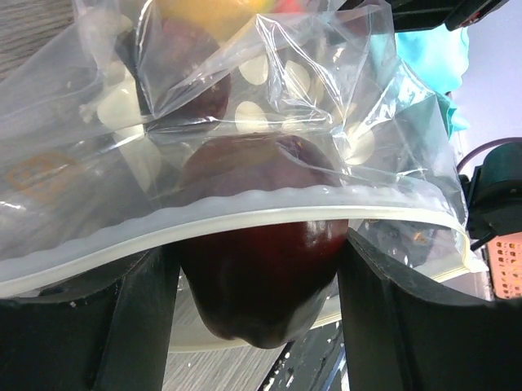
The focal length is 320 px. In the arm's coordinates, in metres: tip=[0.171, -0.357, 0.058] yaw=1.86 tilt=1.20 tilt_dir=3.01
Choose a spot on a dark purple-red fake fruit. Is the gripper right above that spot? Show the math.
Dark purple-red fake fruit: pixel (259, 280)
Going straight down, the gripper lands at: (200, 233)
Offset right in the picture ≈ -0.028 m (measured in the arm's xy plane; from this camera angle, the point appears right of the landing spot)
Offset up in the picture ≈ -0.017 m
Picture right, in the arm's axes = (cos(yaw), sin(yaw)) = (cos(1.86), sin(1.86)) = (-0.285, 0.958)
Picture up, in the arm's axes = (-sin(yaw), cos(yaw)) = (-0.958, -0.285)
Move = offset right * picture right + offset up * picture up = -0.028 * (-0.285, 0.958) + (-0.017) * (-0.958, -0.285) = (0.024, -0.022) m
Target = tip + move = (0.171, -0.357) + (0.024, -0.022) = (0.195, -0.379) m
Distance to move = sqrt(0.024^2 + (-0.022)^2) = 0.033 m
Lined up (within 0.02 m)? 0.033 >= 0.02, so no
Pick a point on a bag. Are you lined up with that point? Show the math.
Bag: pixel (108, 113)
Going straight down, the gripper lands at: (200, 233)
Offset right in the picture ≈ -0.055 m
Offset up in the picture ≈ 0.054 m
Picture right, in the arm's axes = (cos(yaw), sin(yaw)) = (cos(1.86), sin(1.86)) = (-0.285, 0.958)
Picture up, in the arm's axes = (-sin(yaw), cos(yaw)) = (-0.958, -0.285)
Move = offset right * picture right + offset up * picture up = -0.055 * (-0.285, 0.958) + 0.054 * (-0.958, -0.285) = (-0.036, -0.068) m
Target = tip + move = (0.171, -0.357) + (-0.036, -0.068) = (0.135, -0.425) m
Distance to move = sqrt((-0.036)^2 + (-0.068)^2) = 0.077 m
Lined up (within 0.02 m)? 0.077 >= 0.02, so no
